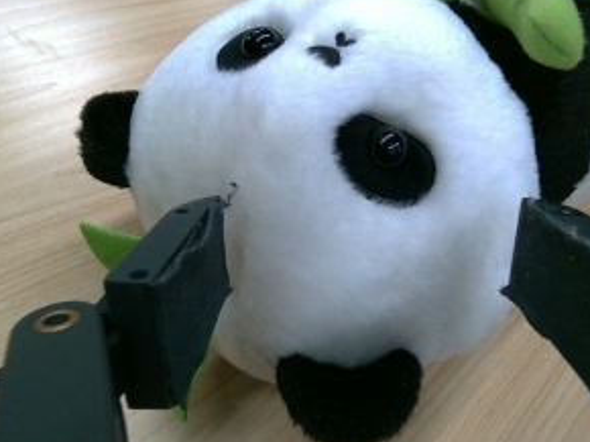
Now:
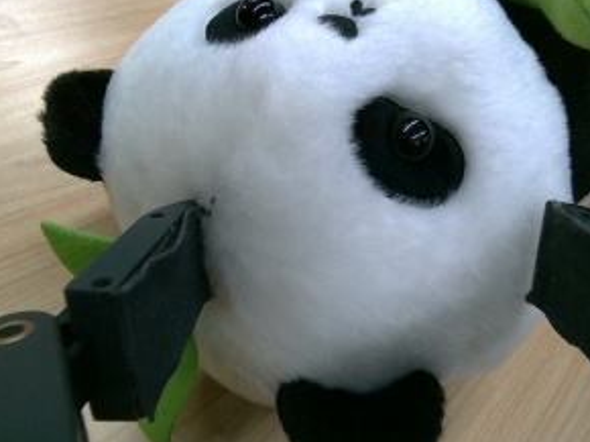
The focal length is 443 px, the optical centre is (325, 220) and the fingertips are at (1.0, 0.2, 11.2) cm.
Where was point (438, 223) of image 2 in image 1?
[410, 220]
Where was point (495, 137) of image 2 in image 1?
[461, 146]
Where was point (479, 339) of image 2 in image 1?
[450, 321]
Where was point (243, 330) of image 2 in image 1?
[246, 313]
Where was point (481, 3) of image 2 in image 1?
[449, 31]
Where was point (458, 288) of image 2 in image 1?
[429, 276]
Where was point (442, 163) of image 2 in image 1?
[415, 170]
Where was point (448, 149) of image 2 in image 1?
[421, 157]
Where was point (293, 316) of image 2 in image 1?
[292, 300]
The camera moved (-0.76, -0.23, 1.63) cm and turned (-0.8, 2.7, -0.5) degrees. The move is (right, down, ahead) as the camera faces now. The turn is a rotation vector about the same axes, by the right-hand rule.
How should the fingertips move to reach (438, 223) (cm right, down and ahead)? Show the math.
Match in image 1: (410, 220)
Lens distortion: small
Without the rotation = (410, 220) rotated by (0.8, -2.7, 0.5) degrees = (389, 214)
Parallax in x = 389 − 438 = -49 px
Pixels from centre = 389 − 325 = 64 px
Depth = (focal length × move right − pixels from centre × move ahead) ÷ parallax = (443 × (-0.76) − 64 × 1.63) ÷ (-49) = (-336.68 − 104.32) ÷ (-49) = -441 ÷ (-49) = 9.0 cm
Right of the camera = (x − centre x) × depth ÷ focal length = (438 − 325) × 9.0 ÷ 443 = 2.3 cm
Down from the camera = (y − centre y) × depth ÷ focal length = (223 − 220) × 9.0 ÷ 443 = 0.1 cm
Offset = (right, down, depth) − fingertips = (2.3, 0.1, 9.0) − (1.0, 0.2, 11.2) = (1.3, -0.1, -2.2) cm
Between the fingers? yes
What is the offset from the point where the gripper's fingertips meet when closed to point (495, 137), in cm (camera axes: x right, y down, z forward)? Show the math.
Match in image 1: (461, 146)
Lens distortion: small
Without the rotation = (461, 146) rotated by (0.8, -2.7, 0.5) degrees = (439, 142)
Parallax in x = 439 − 495 = -56 px
Pixels from centre = 439 − 325 = 114 px
Depth = (focal length × move right − pixels from centre × move ahead) ÷ parallax = (443 × (-0.76) − 114 × 1.63) ÷ (-56) = (-336.68 − 185.82) ÷ (-56) = -522.5 ÷ (-56) = 9.3 cm
Right of the camera = (x − centre x) × depth ÷ focal length = (495 − 325) × 9.3 ÷ 443 = 3.6 cm
Down from the camera = (y − centre y) × depth ÷ focal length = (137 − 220) × 9.3 ÷ 443 = -1.7 cm
Offset = (right, down, depth) − fingertips = (3.6, -1.7, 9.3) − (1.0, 0.2, 11.2) = (2.6, -1.9, -1.9) cm
Between the fingers? no
